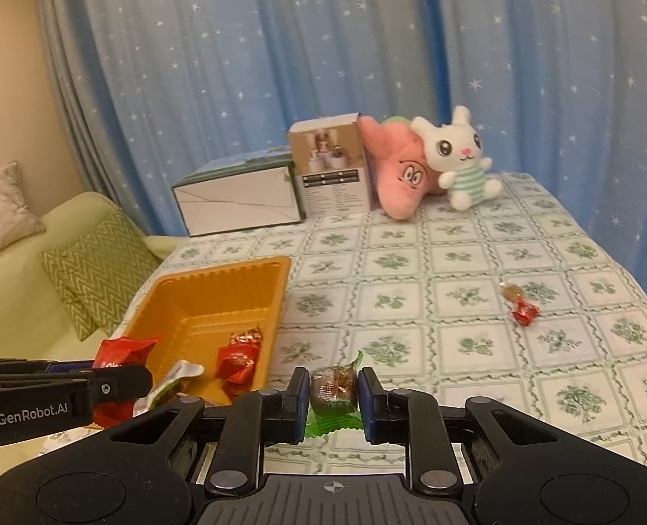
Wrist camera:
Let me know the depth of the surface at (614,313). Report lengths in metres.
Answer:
Approximately 0.338 metres.
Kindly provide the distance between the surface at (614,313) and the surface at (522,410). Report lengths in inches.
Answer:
Approximately 8.1 inches.
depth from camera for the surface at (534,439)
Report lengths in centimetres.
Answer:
Approximately 6.5 centimetres.
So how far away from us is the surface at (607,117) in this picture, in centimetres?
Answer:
Approximately 61.3 centimetres.
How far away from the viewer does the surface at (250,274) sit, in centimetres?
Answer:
Approximately 48.9 centimetres.
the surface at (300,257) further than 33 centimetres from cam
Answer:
Yes.
